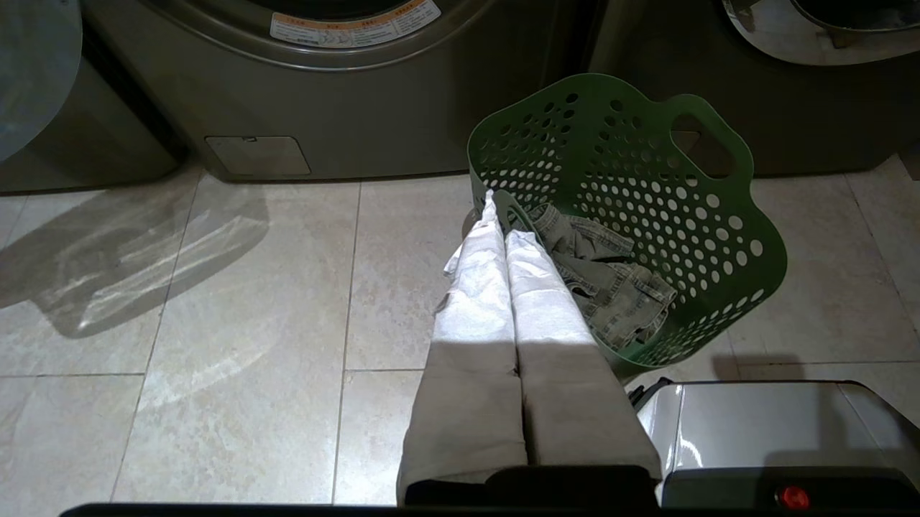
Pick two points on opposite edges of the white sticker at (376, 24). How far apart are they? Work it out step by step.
Actual size: about 22.7 cm
Edge pixels: (270, 34), (435, 19)
Apparent size = sqrt((435 - 270)^2 + (34 - 19)^2) = 166 px
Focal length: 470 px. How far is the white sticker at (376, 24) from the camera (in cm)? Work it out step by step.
Distance = focal length * actual size / apparent size = 470 * 22.7 / 166 = 64.3 cm
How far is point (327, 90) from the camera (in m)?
0.718
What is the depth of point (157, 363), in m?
0.778
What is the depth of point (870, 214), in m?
0.894
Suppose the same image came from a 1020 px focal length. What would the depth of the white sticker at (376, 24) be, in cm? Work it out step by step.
Distance = focal length * actual size / apparent size = 1020 * 22.7 / 166 = 139.5 cm
